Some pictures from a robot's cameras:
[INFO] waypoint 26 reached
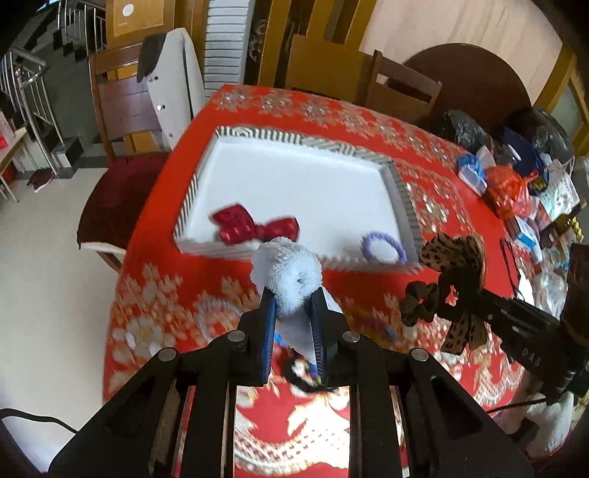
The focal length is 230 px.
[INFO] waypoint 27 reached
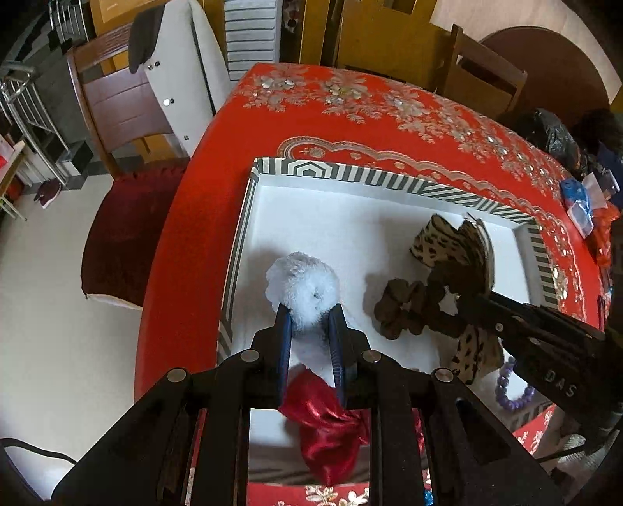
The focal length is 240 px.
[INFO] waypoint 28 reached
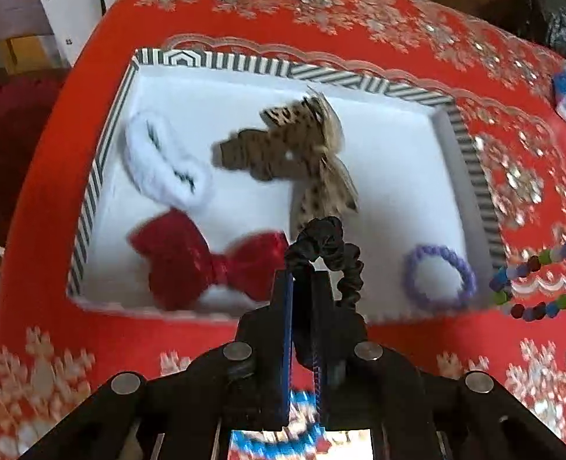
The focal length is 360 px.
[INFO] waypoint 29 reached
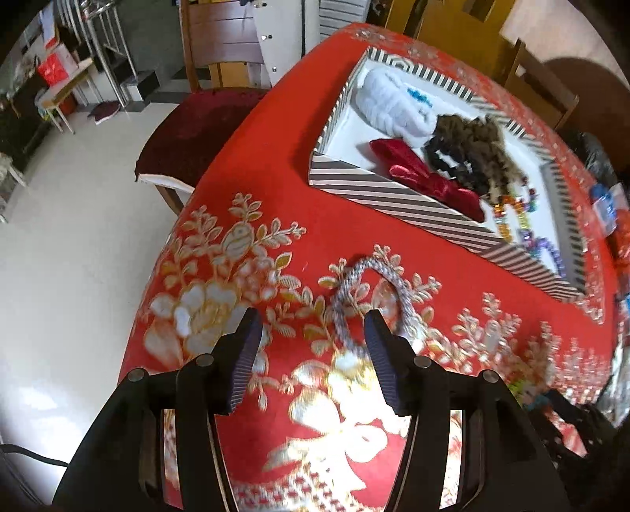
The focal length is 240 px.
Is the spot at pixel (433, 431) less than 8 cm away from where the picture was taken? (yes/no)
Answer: Yes.
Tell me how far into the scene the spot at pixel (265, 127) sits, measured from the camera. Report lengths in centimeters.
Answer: About 19.0 cm.
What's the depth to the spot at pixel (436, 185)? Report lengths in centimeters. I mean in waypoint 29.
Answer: About 15.8 cm.
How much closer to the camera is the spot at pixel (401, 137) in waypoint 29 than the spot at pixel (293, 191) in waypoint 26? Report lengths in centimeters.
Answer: 15.2 cm.
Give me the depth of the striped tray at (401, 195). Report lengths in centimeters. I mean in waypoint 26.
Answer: About 35.7 cm.
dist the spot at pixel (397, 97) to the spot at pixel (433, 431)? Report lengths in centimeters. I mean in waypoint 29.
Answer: About 21.5 cm.
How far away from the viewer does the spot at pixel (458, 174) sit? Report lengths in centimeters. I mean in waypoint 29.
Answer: About 16.9 cm.
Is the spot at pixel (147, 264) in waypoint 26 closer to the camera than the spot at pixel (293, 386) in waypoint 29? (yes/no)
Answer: No.
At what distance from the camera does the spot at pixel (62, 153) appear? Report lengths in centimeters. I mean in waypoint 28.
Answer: About 26.4 cm.
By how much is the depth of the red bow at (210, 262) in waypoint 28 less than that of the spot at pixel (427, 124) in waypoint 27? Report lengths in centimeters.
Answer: 6.1 cm.
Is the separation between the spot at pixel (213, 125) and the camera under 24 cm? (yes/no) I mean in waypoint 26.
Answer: No.
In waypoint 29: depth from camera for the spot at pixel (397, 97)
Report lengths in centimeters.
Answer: About 16.0 cm.
